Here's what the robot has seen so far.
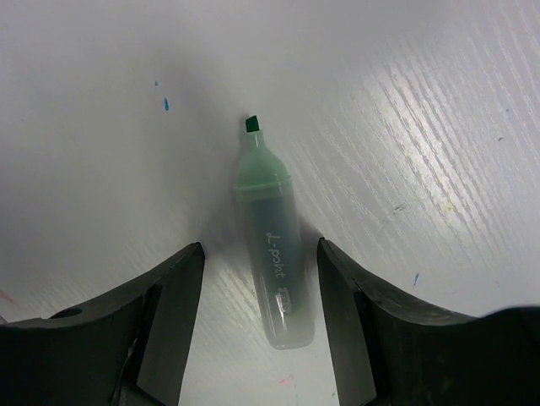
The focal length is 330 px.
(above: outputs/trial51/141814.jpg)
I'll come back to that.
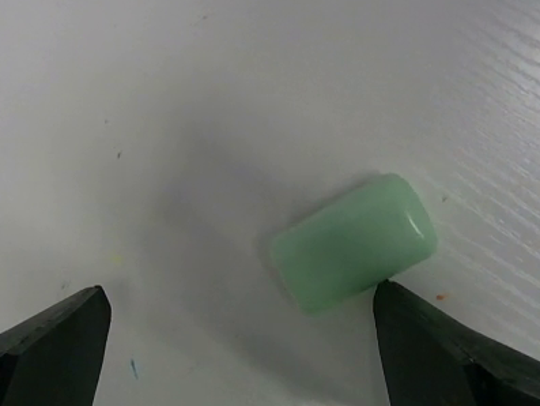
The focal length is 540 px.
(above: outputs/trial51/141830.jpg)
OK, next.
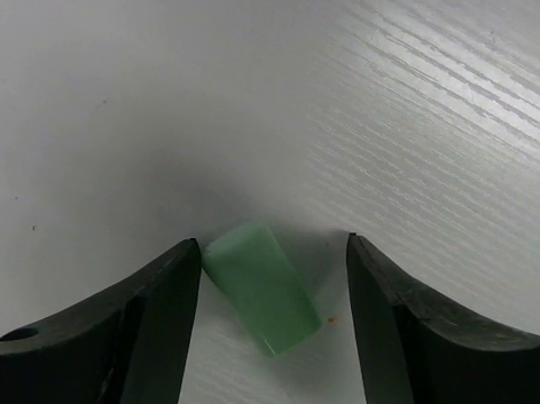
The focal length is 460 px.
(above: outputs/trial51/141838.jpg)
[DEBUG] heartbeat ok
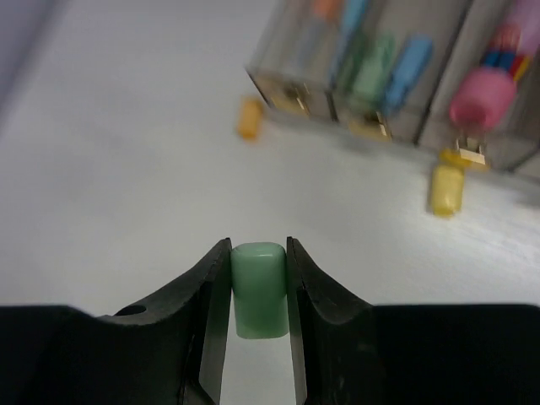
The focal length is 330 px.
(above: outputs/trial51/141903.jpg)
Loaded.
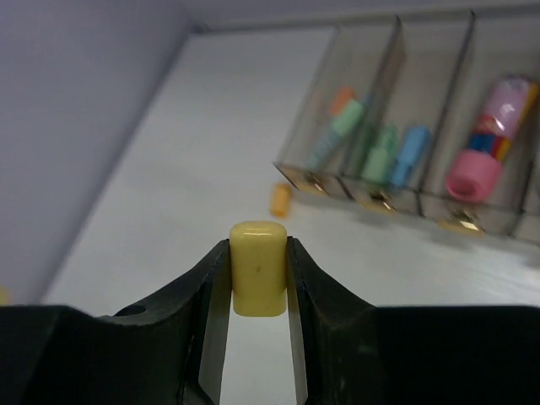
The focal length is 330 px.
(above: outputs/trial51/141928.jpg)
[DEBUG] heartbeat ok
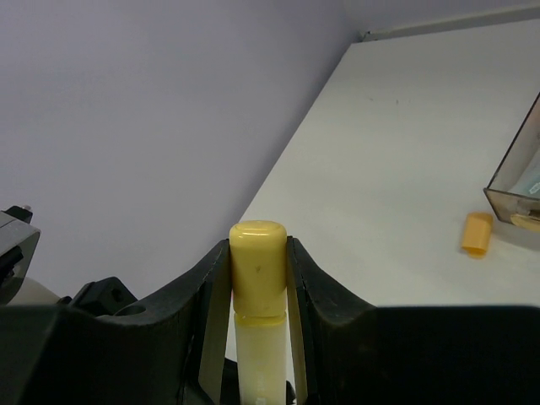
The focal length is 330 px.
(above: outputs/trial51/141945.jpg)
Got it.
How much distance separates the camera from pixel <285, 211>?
~54.6 cm
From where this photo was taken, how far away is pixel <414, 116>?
~47.0 cm
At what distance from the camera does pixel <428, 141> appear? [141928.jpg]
~37.9 cm
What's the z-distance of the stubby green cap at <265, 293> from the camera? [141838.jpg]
~14.7 cm
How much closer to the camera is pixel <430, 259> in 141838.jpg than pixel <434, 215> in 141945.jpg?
22.7 cm
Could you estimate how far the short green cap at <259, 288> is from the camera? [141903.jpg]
~13.3 cm
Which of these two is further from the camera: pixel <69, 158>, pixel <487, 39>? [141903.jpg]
pixel <69, 158>
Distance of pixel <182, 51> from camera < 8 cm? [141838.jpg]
no
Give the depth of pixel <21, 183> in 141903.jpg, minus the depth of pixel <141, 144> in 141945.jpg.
-7.0 cm
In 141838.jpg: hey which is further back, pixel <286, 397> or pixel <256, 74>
pixel <286, 397>
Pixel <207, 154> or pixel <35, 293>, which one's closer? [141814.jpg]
pixel <207, 154>
